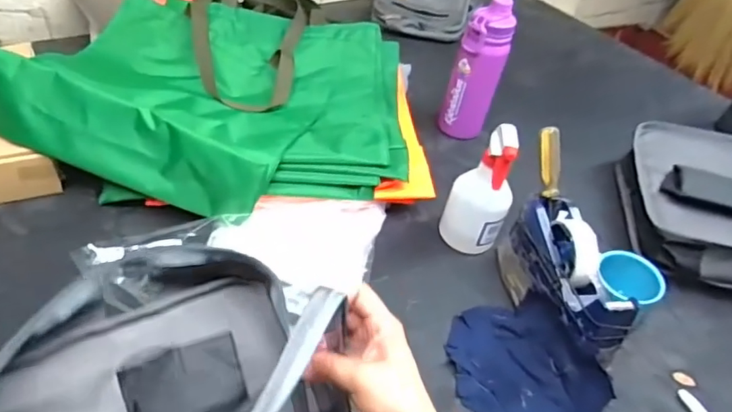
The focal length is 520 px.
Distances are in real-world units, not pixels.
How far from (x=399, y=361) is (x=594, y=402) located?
29.6 cm

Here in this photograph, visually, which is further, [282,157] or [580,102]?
[580,102]

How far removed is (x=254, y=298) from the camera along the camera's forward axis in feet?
1.638

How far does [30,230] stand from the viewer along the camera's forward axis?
2.131ft

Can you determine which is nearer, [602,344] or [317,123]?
[602,344]

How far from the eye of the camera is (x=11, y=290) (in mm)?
579

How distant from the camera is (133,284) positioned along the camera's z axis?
1.432 ft

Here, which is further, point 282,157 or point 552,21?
point 552,21

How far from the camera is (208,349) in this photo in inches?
16.87

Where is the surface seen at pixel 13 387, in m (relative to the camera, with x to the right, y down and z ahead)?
(-0.261, 0.134, 0.363)

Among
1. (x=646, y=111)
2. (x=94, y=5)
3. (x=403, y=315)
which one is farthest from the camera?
(x=646, y=111)

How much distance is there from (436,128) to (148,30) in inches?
20.48

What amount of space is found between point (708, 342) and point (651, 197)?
209 mm

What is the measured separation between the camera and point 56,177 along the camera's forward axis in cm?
67.9

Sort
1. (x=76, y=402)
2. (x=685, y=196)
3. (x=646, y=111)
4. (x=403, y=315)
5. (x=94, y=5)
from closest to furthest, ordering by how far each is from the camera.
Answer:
(x=76, y=402), (x=403, y=315), (x=685, y=196), (x=94, y=5), (x=646, y=111)

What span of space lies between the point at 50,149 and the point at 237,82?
301 millimetres

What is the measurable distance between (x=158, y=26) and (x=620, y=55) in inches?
38.08

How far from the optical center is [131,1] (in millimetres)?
827

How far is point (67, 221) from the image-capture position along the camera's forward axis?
67.2cm

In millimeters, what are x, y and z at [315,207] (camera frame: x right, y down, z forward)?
(-74, 2, 734)

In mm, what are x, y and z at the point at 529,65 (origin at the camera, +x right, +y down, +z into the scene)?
(363, -315, 1202)

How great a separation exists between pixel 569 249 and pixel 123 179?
0.554 meters

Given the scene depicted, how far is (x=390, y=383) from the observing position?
0.362 m
